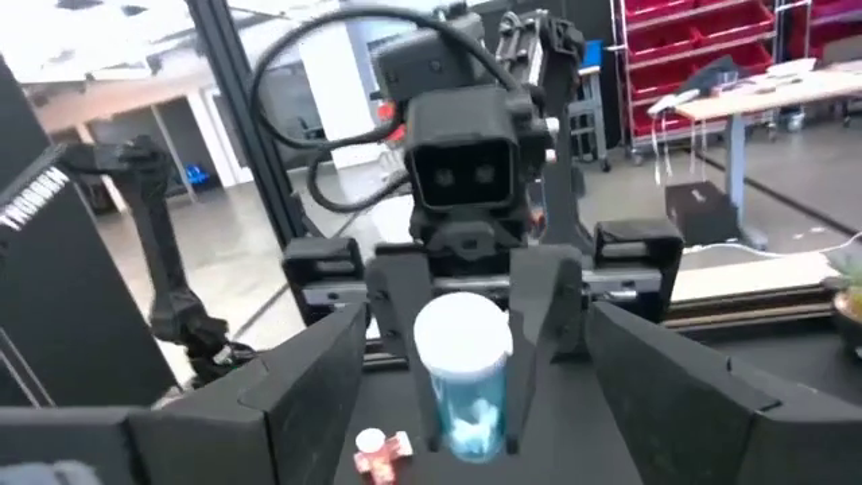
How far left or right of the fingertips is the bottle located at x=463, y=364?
0.002 meters left
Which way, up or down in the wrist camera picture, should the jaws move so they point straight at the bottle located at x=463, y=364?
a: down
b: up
a
